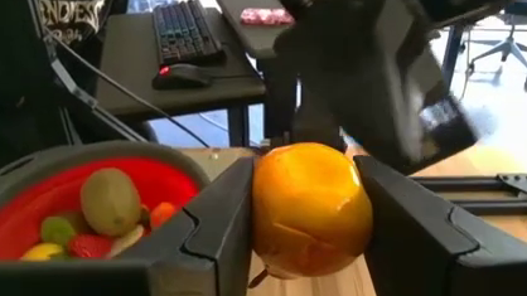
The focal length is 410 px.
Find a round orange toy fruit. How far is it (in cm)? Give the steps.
Position in the image: (312, 208)
Opposite edges: (312, 142), (312, 276)
Size in the image = 276 - 142 = 134 px
Real size ≈ 2.8 cm
Distance from the camera = focal length × real size / size in the image = 410 × 2.8 / 134 = 8.6 cm
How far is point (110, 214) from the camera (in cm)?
35.1
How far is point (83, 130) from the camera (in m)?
0.56
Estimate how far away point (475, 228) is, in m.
0.07
